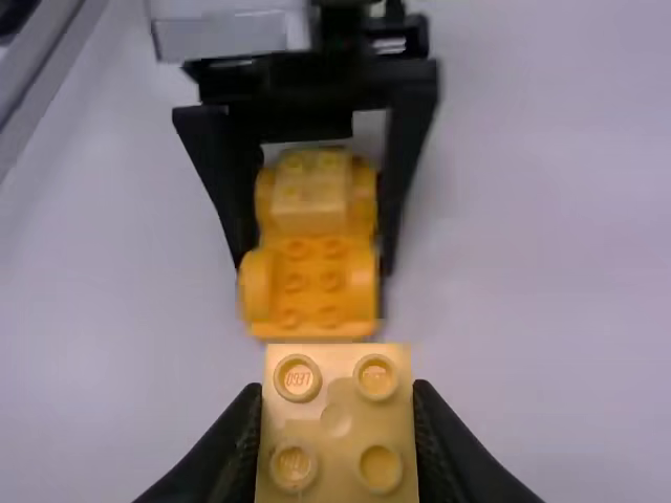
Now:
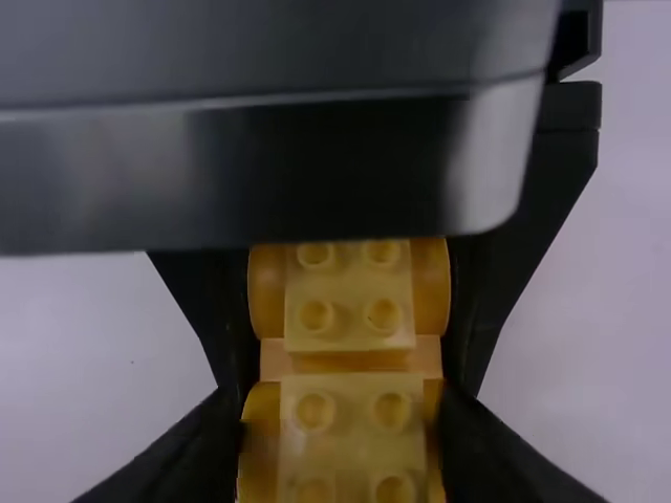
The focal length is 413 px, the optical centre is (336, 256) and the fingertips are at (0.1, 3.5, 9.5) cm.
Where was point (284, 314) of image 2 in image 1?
[273, 198]
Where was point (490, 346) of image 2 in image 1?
[392, 220]
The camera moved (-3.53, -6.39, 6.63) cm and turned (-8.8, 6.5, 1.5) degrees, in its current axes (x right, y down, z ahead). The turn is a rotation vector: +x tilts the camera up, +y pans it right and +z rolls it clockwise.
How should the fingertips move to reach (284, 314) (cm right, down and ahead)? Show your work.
In image 1: (273, 198)
Lens distortion: small
Without the rotation = (273, 198) rotated by (8.8, -6.5, -1.5) degrees = (218, 131)
Parallax in y = 131 - 314 = -183 px
Pixels from centre = 131 - 256 = -125 px
Depth = (focal length * move down - pixels from centre * move ahead) / parallax = (413 * (-6.39) - (-125) * 6.63) / (-183) = (-2639.07 - (-828.75)) / (-183) = -1810.32 / (-183) = 9.9 cm
Right of the camera = (x - centre x) * depth / focal length = (284 - 336) * 9.9 / 413 = -1.2 cm
Down from the camera = (y - centre y) * depth / focal length = (314 - 256) * 9.9 / 413 = 1.4 cm
Offset = (right, down, depth) - fingertips = (-1.2, 1.4, 9.9) - (0.1, 3.5, 9.5) = (-1.3, -2.1, 0.4) cm
Between the fingers? maybe
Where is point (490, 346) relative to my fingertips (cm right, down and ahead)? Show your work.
In image 1: (392, 220)
Lens distortion: small
Without the rotation = (392, 220) rotated by (8.8, -6.5, -1.5) degrees = (344, 154)
Parallax in y = 154 - 346 = -192 px
Pixels from centre = 154 - 256 = -102 px
Depth = (focal length * move down - pixels from centre * move ahead) / parallax = (413 * (-6.39) - (-102) * 6.63) / (-192) = (-2639.07 - (-676.26)) / (-192) = -1962.81 / (-192) = 10.2 cm
Right of the camera = (x - centre x) * depth / focal length = (490 - 336) * 10.2 / 413 = 3.8 cm
Down from the camera = (y - centre y) * depth / focal length = (346 - 256) * 10.2 / 413 = 2.2 cm
Offset = (right, down, depth) - fingertips = (3.8, 2.2, 10.2) - (0.1, 3.5, 9.5) = (3.7, -1.3, 0.7) cm
Between the fingers? maybe
